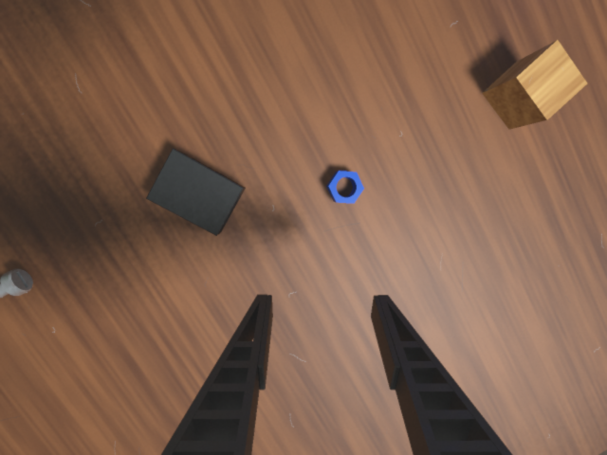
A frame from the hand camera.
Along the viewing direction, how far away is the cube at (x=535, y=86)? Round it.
Looks like 7 inches.
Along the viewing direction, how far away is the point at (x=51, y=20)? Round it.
Looks like 7 inches.
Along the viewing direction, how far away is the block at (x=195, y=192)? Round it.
Looks like 7 inches.
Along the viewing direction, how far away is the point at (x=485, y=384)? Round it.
Looks like 9 inches.
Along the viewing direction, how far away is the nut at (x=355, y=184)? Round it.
Looks like 8 inches.
